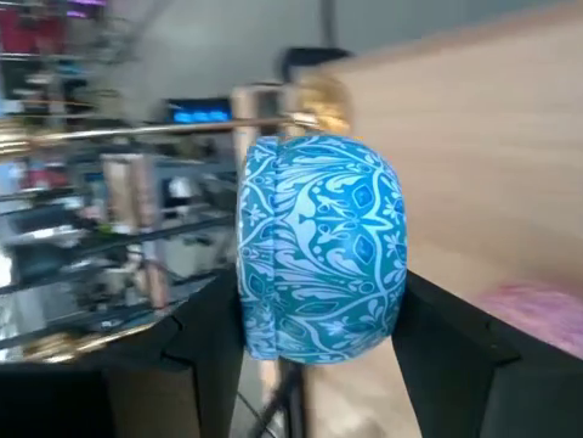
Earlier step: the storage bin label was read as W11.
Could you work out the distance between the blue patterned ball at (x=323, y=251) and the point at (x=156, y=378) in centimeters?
4.5
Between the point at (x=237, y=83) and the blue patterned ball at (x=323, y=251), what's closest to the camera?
blue patterned ball at (x=323, y=251)
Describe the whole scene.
A rounded object with a blue and white floral pattern is between the dark fingers of a gripper. Behind it are a pale wood-coloured surface with something pink on it and a gold-coloured rod with a rounded end. The left side is a blurry clutter of shelves or racks, with a glowing blue display.
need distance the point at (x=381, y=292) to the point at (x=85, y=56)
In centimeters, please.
561.3
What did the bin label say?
The bin label said W11.
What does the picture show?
A rounded blue object with a white floral pattern sits between two dark gripper fingers, with a blurry, cluttered room behind it.
